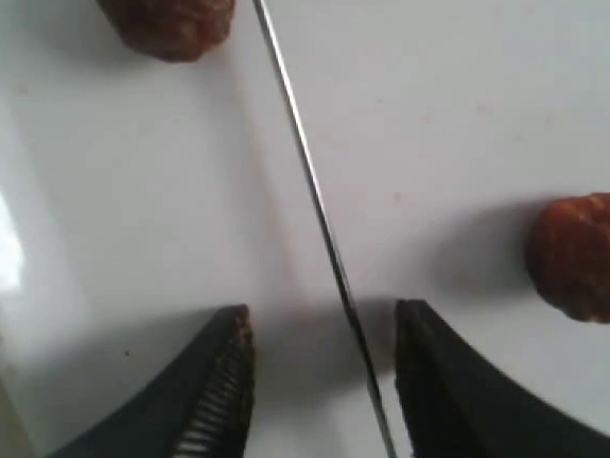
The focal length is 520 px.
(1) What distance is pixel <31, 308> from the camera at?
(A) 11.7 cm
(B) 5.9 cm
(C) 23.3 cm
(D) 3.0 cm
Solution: A
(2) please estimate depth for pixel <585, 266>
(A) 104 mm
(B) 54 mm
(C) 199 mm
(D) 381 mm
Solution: A
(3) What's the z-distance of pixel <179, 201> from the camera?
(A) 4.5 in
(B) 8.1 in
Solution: A
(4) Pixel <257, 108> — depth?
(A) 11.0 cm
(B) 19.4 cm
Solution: A
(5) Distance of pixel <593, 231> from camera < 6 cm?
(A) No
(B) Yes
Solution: A
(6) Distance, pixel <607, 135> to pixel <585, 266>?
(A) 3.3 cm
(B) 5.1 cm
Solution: A
